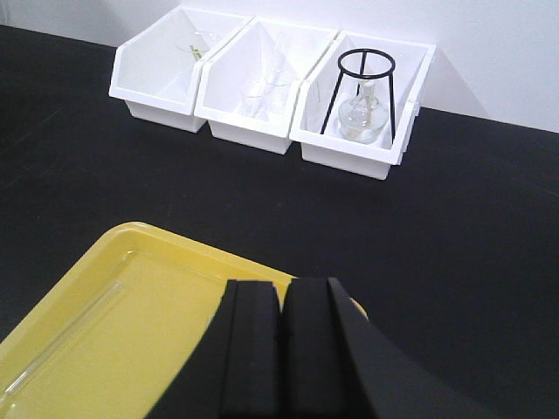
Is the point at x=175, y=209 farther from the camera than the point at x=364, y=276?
Yes
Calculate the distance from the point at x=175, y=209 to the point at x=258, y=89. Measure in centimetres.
Estimated: 30.7 cm.
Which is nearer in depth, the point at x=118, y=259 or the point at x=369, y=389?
It looks like the point at x=369, y=389 is nearer.
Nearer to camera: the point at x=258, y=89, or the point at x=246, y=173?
It looks like the point at x=246, y=173 is nearer.
